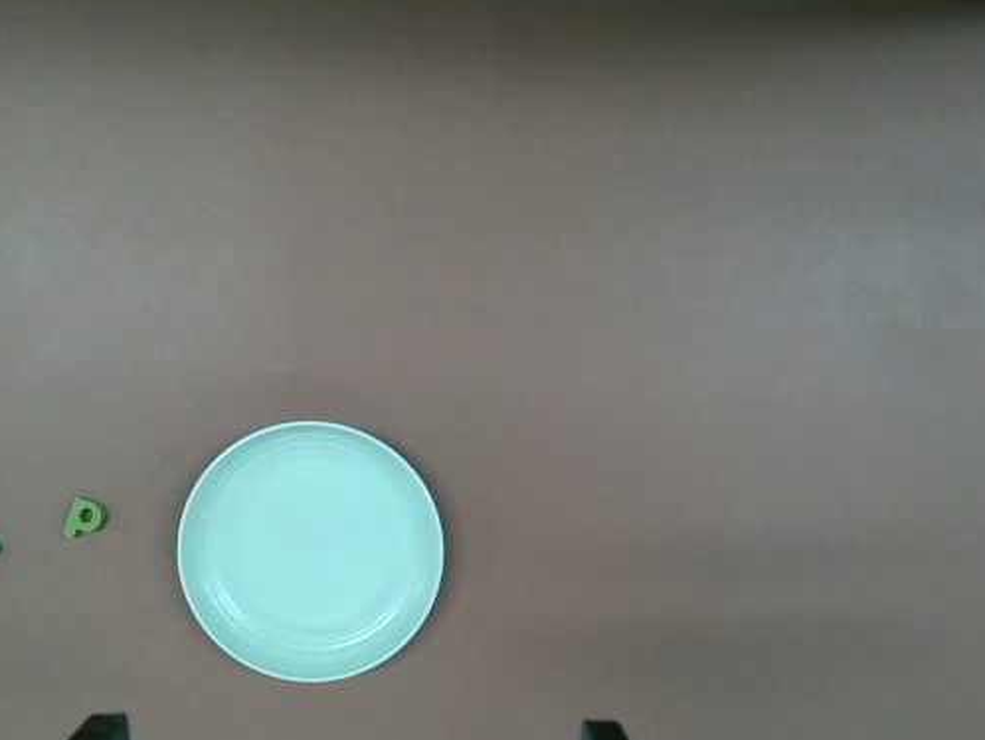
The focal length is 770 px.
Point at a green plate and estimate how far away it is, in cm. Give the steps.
Location: (311, 551)
Edge pixels: (177, 552), (444, 552)
Apparent size = 444 - 177 = 267 px
Real size: about 19.9 cm
Distance = focal length * real size / apparent size = 770 * 19.9 / 267 = 57.4 cm
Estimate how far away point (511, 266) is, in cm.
57.6
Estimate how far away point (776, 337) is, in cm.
58.5
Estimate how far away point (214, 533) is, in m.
0.58
